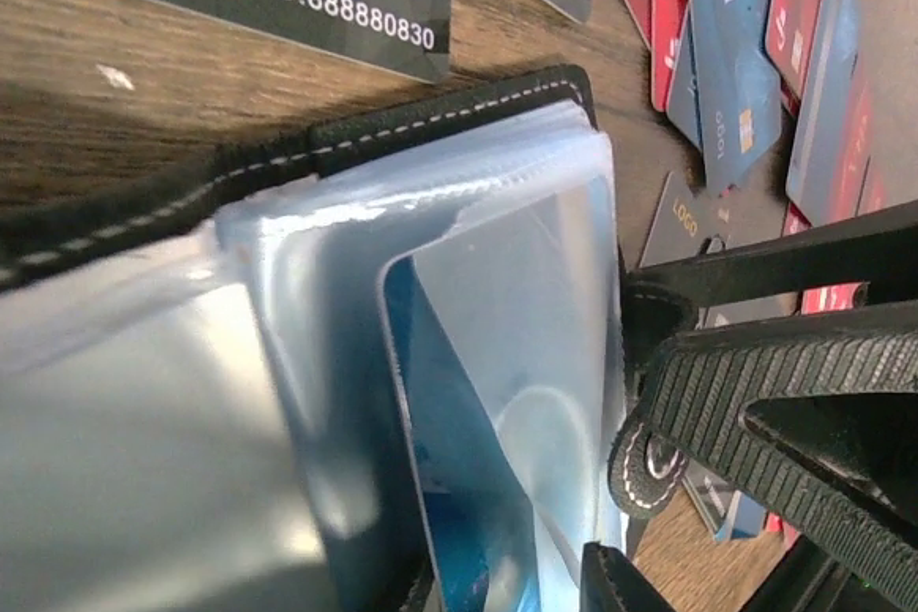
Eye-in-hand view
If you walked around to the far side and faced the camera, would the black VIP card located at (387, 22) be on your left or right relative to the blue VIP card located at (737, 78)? right
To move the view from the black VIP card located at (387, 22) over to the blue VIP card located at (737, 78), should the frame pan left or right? right
